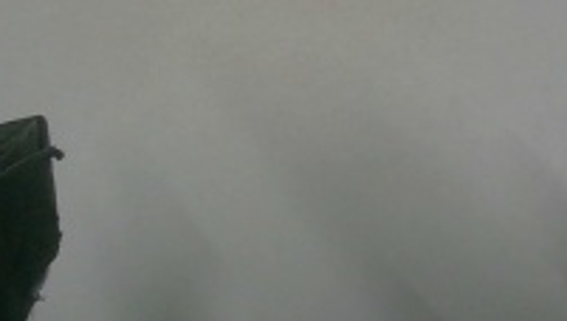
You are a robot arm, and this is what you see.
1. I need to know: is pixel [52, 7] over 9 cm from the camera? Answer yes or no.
yes
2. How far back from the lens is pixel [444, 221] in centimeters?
14.8 cm
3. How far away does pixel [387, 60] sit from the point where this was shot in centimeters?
17.5 cm
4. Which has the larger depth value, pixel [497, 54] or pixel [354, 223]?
pixel [497, 54]
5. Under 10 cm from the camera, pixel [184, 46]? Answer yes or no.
no
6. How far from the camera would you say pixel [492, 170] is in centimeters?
15.5 cm
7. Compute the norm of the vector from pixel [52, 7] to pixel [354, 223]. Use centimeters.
11.9 cm
